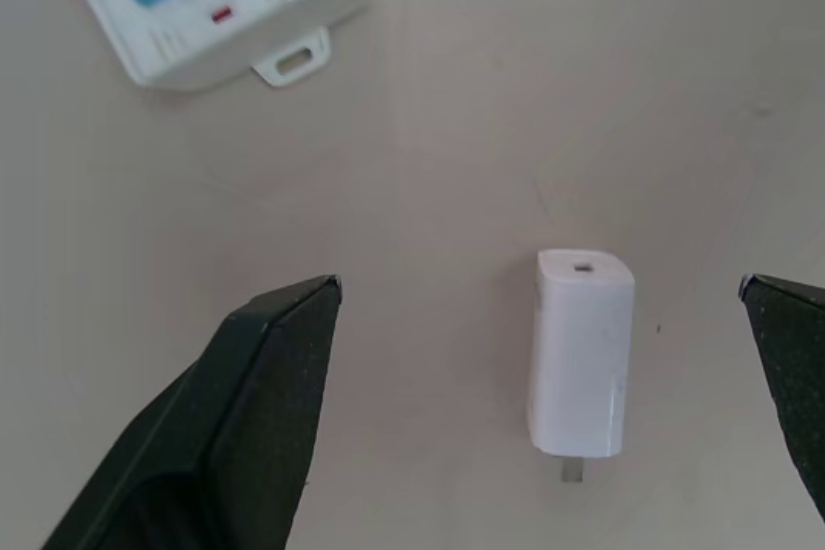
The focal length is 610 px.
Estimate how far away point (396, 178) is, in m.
0.179
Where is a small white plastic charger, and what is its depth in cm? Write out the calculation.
Pixel: (580, 349)
Opposite edges: (532, 362), (629, 369)
Apparent size = sqrt((629 - 532)^2 + (369 - 362)^2) = 97 px
Real size ≈ 2.5 cm
Depth = focal length * real size / apparent size = 610 * 2.5 / 97 = 15.7 cm
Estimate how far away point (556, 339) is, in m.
0.151
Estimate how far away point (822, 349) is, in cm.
8.1
